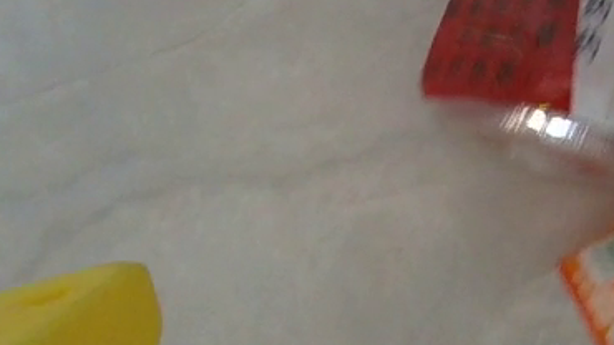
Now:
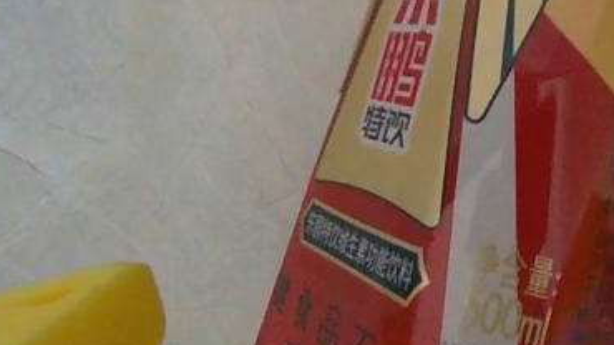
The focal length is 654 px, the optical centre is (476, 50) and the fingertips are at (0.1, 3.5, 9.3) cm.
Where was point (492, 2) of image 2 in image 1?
out of view
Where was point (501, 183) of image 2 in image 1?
out of view
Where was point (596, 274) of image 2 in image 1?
out of view
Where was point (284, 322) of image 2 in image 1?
[458, 19]
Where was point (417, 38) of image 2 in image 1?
out of view
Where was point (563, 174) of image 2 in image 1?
out of view
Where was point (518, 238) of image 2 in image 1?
out of view
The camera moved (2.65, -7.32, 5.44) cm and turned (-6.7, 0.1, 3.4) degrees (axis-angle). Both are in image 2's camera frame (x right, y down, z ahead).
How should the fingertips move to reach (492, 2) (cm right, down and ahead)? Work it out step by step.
Same point in image 1: out of view, so can't triangulate
Depth by eye: about 9.8 cm
Right of the camera = (x - centre x) * depth / focal length = (492 - 476) * 9.8 / 654 = 0.2 cm
Down from the camera = (y - centre y) * depth / focal length = (2 - 50) * 9.8 / 654 = -0.7 cm
Offset = (right, down, depth) - fingertips = (0.2, -0.7, 9.8) - (0.1, 3.5, 9.3) = (0.1, -4.2, 0.5) cm
Between the fingers? no
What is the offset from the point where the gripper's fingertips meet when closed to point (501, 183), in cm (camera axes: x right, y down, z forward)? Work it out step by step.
Same point in image 1: out of view, so can't triangulate
Depth by eye: about 9.0 cm
Right of the camera = (x - centre x) * depth / focal length = (501 - 476) * 9.0 / 654 = 0.3 cm
Down from the camera = (y - centre y) * depth / focal length = (183 - 50) * 9.0 / 654 = 1.8 cm
Offset = (right, down, depth) - fingertips = (0.3, 1.8, 9.0) - (0.1, 3.5, 9.3) = (0.2, -1.7, -0.3) cm
Between the fingers? maybe
